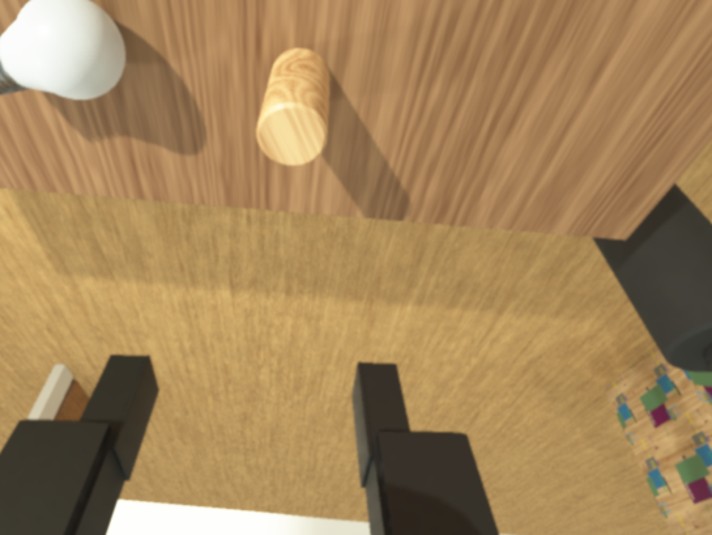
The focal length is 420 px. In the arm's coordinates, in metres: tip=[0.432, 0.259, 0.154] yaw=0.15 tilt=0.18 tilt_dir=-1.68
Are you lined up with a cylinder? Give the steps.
Cylinder: pixel (295, 109)
Going straight down, the gripper lands at: (289, 143)
Offset right in the picture ≈ 0.002 m
Offset up in the picture ≈ 0.016 m
Picture right, in the arm's axes = (cos(yaw), sin(yaw)) = (cos(0.15), sin(0.15)) = (0.989, 0.149)
Picture up, in the arm's axes = (-sin(yaw), cos(yaw)) = (-0.149, 0.989)
Move = offset right * picture right + offset up * picture up = 0.002 * (0.989, 0.149) + 0.016 * (-0.149, 0.989) = (0.000, 0.016) m
Target = tip + move = (0.432, 0.259) + (0.000, 0.016) = (0.432, 0.275) m
Length of the move = sqrt(0.000^2 + 0.016^2) = 0.016 m
Lined up (within 0.02 m)? 0.016 < 0.02, so yes
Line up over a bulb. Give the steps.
Bulb: pixel (48, 51)
Going straight down, the gripper lands at: (289, 143)
Offset right in the picture ≈ -0.106 m
Offset up in the picture ≈ 0.028 m
Picture right, in the arm's axes = (cos(yaw), sin(yaw)) = (cos(0.15), sin(0.15)) = (0.989, 0.149)
Picture up, in the arm's axes = (-sin(yaw), cos(yaw)) = (-0.149, 0.989)
Move = offset right * picture right + offset up * picture up = -0.106 * (0.989, 0.149) + 0.028 * (-0.149, 0.989) = (-0.109, 0.012) m
Target = tip + move = (0.432, 0.259) + (-0.109, 0.012) = (0.323, 0.271) m
Length of the move = sqrt((-0.109)^2 + 0.012^2) = 0.110 m
Lined up before the move (within 0.02 m)? 0.110 >= 0.02, so no
